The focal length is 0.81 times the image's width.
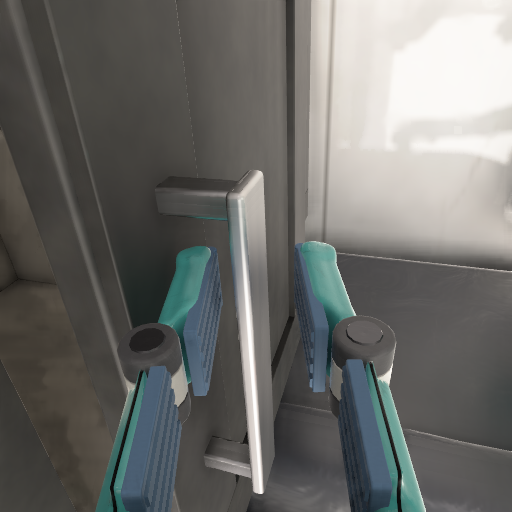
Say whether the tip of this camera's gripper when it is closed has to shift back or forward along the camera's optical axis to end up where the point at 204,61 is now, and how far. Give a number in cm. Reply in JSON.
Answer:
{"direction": "forward", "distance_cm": 3.2}

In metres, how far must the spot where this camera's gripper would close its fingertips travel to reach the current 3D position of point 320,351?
0.033

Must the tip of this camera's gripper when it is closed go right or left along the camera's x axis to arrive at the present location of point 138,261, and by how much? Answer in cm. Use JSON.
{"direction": "left", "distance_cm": 3.6}

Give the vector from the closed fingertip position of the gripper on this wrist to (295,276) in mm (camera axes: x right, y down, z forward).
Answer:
(13, -7, 6)

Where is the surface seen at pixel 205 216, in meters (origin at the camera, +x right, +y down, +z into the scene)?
(-0.016, -0.012, 0.130)

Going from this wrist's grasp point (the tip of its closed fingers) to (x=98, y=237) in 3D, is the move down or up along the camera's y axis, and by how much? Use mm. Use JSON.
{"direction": "up", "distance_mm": 19}

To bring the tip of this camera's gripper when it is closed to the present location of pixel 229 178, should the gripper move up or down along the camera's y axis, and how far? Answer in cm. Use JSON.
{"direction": "up", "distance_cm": 5.3}

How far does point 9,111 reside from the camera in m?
0.097

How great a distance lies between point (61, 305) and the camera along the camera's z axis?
48.1 centimetres

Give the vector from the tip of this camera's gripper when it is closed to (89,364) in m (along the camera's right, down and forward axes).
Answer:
(-0.056, 0.022, 0.004)

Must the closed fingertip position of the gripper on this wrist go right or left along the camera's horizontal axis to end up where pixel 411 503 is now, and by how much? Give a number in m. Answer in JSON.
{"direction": "right", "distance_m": 0.027}

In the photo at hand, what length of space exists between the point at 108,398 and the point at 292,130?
23.3cm

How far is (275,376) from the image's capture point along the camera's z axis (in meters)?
0.345

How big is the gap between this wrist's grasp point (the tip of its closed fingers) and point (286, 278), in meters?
0.240

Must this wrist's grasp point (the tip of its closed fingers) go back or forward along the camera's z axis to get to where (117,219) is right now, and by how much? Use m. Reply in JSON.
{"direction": "back", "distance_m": 0.022}

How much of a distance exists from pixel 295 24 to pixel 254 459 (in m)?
0.262

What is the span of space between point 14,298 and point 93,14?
0.484 meters

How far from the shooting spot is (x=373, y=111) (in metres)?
0.637

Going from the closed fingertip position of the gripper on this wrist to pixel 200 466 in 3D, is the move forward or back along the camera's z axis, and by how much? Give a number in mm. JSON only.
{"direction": "forward", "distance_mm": 62}

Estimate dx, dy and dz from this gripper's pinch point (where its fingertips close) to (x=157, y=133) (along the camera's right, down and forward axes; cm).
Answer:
(-3.1, -5.2, -0.7)
